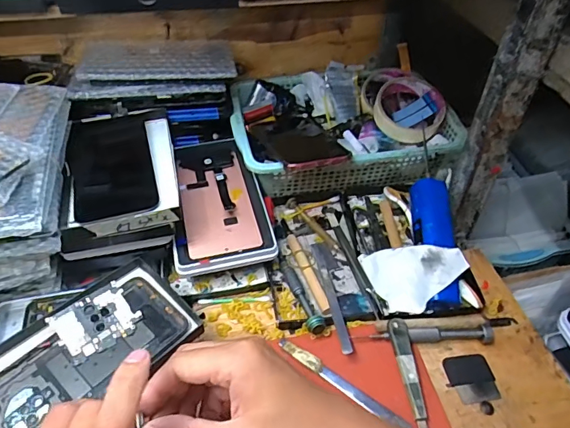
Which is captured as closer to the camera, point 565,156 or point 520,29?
point 520,29

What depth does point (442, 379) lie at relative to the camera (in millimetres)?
392

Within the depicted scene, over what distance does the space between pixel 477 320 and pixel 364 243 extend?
136 mm

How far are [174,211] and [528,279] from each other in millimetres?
467

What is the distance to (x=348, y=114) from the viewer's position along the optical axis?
0.58m

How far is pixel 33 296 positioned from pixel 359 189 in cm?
36.0

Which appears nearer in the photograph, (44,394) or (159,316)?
(44,394)

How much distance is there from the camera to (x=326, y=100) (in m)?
0.59

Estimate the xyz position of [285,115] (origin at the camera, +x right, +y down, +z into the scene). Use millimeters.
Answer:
(0, -133, 612)

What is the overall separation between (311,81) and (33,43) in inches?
13.21

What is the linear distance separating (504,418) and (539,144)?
48.0 cm

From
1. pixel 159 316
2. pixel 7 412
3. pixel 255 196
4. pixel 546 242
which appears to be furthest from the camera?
pixel 546 242

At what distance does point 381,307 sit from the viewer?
0.44 meters

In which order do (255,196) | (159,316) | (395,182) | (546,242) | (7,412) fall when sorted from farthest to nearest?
(546,242) > (395,182) > (255,196) > (159,316) > (7,412)

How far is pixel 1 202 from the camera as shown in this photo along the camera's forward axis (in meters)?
0.35

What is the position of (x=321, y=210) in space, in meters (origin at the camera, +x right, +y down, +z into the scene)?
(0.042, -0.004, 0.530)

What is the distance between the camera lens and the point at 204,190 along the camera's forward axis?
49.5cm

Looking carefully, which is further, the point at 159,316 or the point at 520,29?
the point at 159,316

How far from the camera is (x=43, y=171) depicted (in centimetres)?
38.9

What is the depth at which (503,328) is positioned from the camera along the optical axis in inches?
16.71

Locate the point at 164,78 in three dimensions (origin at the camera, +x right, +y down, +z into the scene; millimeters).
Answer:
(-130, -147, 491)

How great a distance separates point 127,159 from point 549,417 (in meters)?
0.54

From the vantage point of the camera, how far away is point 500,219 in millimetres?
638
